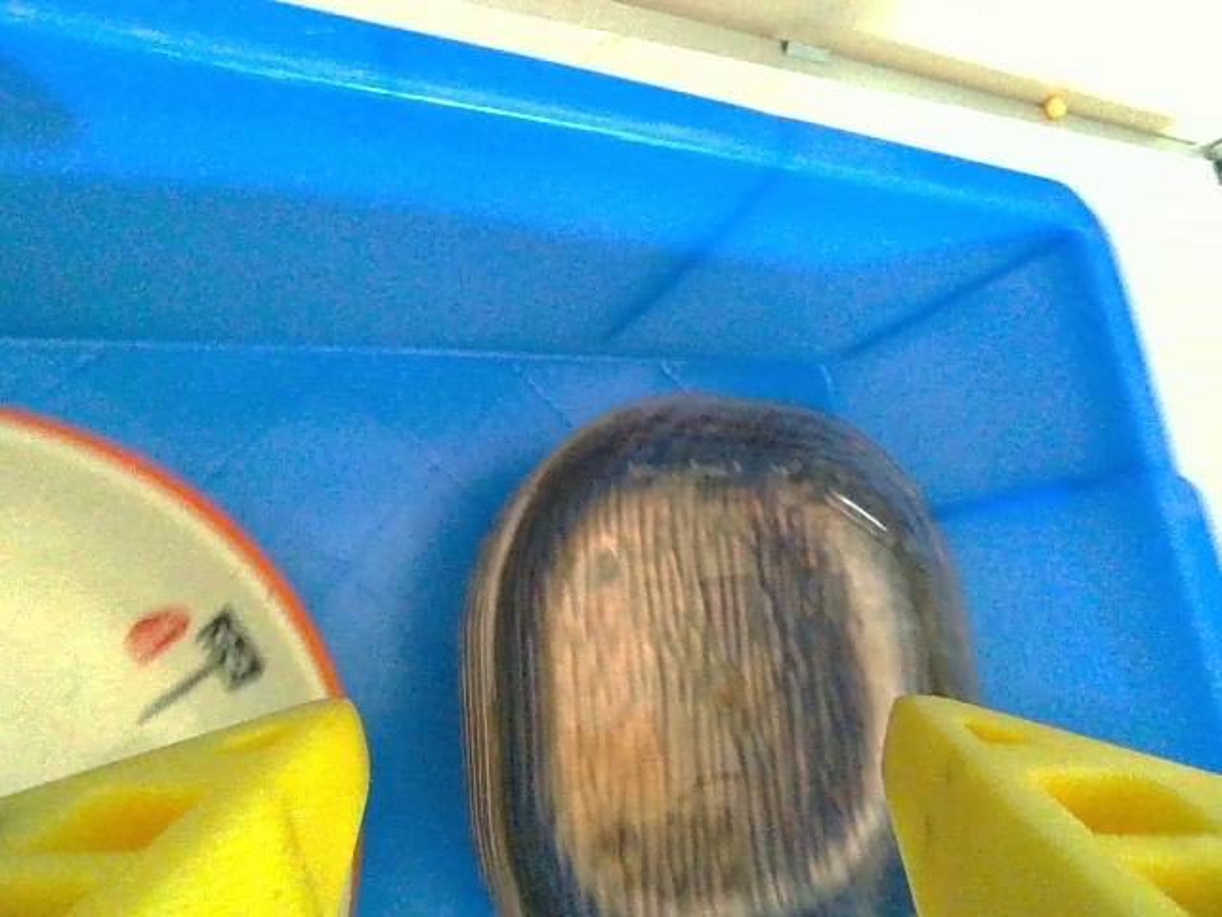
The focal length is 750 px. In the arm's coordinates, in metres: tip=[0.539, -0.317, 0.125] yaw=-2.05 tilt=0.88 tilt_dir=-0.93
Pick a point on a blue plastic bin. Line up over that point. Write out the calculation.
Blue plastic bin: pixel (333, 262)
Spot straight below the gripper: (464, 725)
Offset right in the picture ≈ -0.037 m
Offset up in the picture ≈ 0.088 m
Picture right, in the arm's axes = (cos(yaw), sin(yaw)) = (cos(-2.05), sin(-2.05)) = (-0.461, -0.887)
Picture up, in the arm's axes = (-sin(yaw), cos(yaw)) = (0.887, -0.461)
Move = offset right × picture right + offset up × picture up = -0.037 × (-0.461, -0.887) + 0.088 × (0.887, -0.461) = (0.095, -0.008) m
Goal = tip + move = (0.539, -0.317) + (0.095, -0.008) = (0.634, -0.325) m
Length of the move = √(0.095² + (-0.008)²) = 0.095 m
Lined up already (within 0.02 m)? 0.095 ≥ 0.02, so no
